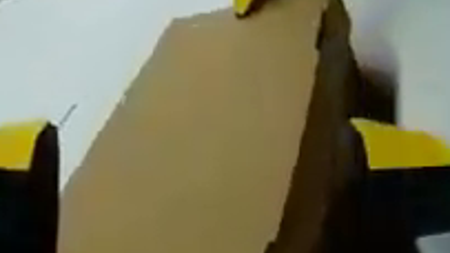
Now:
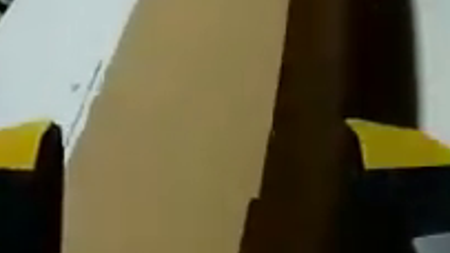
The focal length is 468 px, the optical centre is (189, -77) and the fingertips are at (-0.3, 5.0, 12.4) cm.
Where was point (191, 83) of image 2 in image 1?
[212, 142]
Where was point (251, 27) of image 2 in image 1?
[277, 104]
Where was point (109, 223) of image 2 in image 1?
[116, 249]
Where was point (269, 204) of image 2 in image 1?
[280, 248]
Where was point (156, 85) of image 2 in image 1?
[173, 137]
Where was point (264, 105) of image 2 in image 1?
[287, 169]
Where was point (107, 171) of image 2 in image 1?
[109, 201]
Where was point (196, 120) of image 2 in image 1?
[216, 175]
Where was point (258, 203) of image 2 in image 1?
[274, 246]
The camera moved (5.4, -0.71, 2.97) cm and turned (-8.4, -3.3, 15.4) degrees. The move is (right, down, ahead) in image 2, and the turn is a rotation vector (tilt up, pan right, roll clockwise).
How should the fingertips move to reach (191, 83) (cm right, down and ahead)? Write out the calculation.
Same point in image 1: (212, 142)
Lens distortion: noticeable, but triangulation still works here
Corrected for the turn = (212, 142) rotated by (8.4, 3.3, -15.4) degrees = (283, 49)
Disparity in x = 283 - 191 = 92 px
Pixels from centre = 283 - 189 = 94 px
Depth = (focal length * move right - pixels from centre * move ahead) / disparity = (468 * 5.4 - 94 * 2.97) / 92 = (2527.2 - 279.18) / 92 = 2248.02 / 92 = 24.4 cm
Right of the camera ≈ 0.1 cm
Down from the camera ≈ 8.7 cm
From the fingertips = (right, down, depth) - fingertips = (0.1, 8.7, 24.4) - (-0.3, 5.0, 12.4) = (0.4, 3.7, 12.0) cm
Between the fingers? no
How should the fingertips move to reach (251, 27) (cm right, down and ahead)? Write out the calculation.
Same point in image 1: (277, 104)
Lens distortion: too large to triangulate
Depth by eye ≈ 23.9 cm
Right of the camera ≈ 3.2 cm
Down from the camera ≈ 5.5 cm
From the fingertips = (right, down, depth) - fingertips = (3.2, 5.5, 23.9) - (-0.3, 5.0, 12.4) = (3.5, 0.5, 11.5) cm
Between the fingers? no
